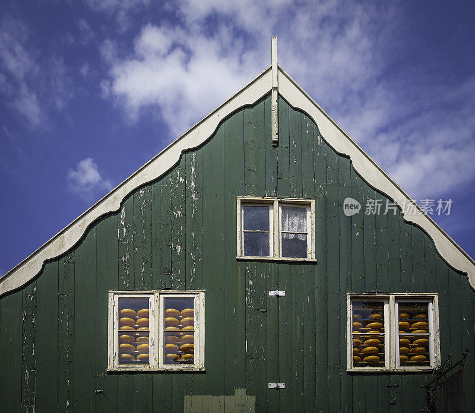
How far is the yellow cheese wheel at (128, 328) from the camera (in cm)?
907.0
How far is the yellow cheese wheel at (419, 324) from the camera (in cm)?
976.6
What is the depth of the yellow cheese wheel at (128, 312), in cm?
912.5
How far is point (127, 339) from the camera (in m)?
9.086
